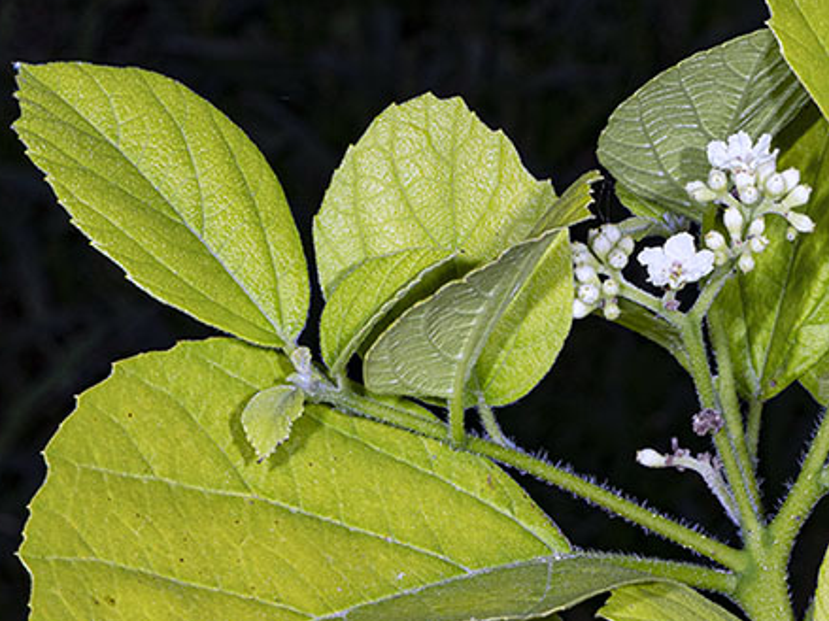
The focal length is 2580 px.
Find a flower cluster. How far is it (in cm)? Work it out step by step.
Pixel: (748, 197)
Edge pixels: (743, 131), (754, 267)
Apparent size = √((754 - 743)² + (267 - 131)²) = 136 px
Real size ≈ 1.5 cm
Depth = focal length · real size / apparent size = 2580 · 1.5 / 136 = 28.5 cm
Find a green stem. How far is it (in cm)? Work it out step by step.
Pixel: (610, 501)
Edge pixels: (471, 440), (746, 561)
Apparent size = √((746 - 471)² + (561 - 440)²) = 300 px
Real size ≈ 3.3 cm
Depth = focal length · real size / apparent size = 2580 · 3.3 / 300 = 28.4 cm
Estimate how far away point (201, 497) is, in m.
0.271
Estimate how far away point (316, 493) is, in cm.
27.3
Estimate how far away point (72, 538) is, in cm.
26.7
